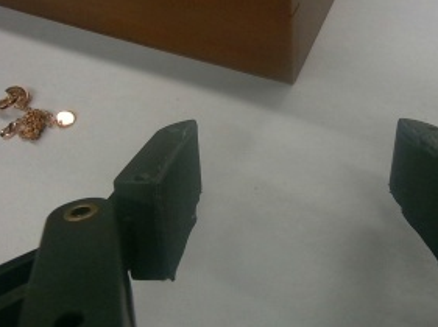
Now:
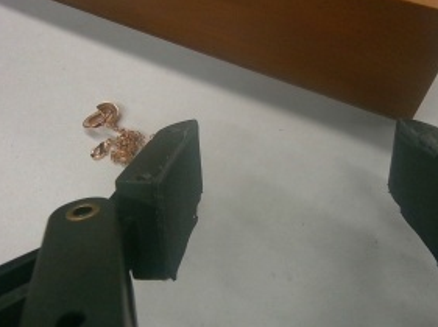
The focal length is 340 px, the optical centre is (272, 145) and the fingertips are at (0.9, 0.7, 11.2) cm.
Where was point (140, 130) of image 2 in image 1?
[50, 109]
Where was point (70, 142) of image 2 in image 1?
out of view
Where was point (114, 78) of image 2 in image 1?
[26, 65]
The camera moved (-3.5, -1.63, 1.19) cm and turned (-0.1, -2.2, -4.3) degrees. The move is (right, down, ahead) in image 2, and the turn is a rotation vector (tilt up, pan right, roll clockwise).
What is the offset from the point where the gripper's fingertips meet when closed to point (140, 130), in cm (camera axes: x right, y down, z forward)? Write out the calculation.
Match in image 1: (50, 109)
Lens distortion: small
Without the rotation = (50, 109) rotated by (0.1, 2.2, 4.3) degrees = (71, 94)
Disparity in x = 71 - 140 = -69 px
Pixels from centre = 71 - 272 = -201 px
Depth = (focal length * move right - pixels from centre * move ahead) / disparity = (340 * (-3.5) - (-201) * 1.19) / (-69) = (-1190 - (-239.19)) / (-69) = -950.81 / (-69) = 13.8 cm
Right of the camera = (x - centre x) * depth / focal length = (140 - 272) * 13.8 / 340 = -5.4 cm
Down from the camera = (y - centre y) * depth / focal length = (130 - 145) * 13.8 / 340 = -0.6 cm
Offset = (right, down, depth) - fingertips = (-5.4, -0.6, 13.8) - (0.9, 0.7, 11.2) = (-6.3, -1.3, 2.6) cm
Is that point where the fingertips would close? no
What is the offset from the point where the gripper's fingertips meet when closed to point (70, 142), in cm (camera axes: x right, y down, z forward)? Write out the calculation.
Match in image 1: out of view, so can't triangulate
Depth ~ 13.2 cm
Right of the camera = (x - centre x) * depth / focal length = (70 - 272) * 13.2 / 340 = -7.8 cm
Down from the camera = (y - centre y) * depth / focal length = (142 - 145) * 13.2 / 340 = -0.1 cm
Offset = (right, down, depth) - fingertips = (-7.8, -0.1, 13.2) - (0.9, 0.7, 11.2) = (-8.7, -0.8, 2.0) cm
Is that point where the fingertips would close? no
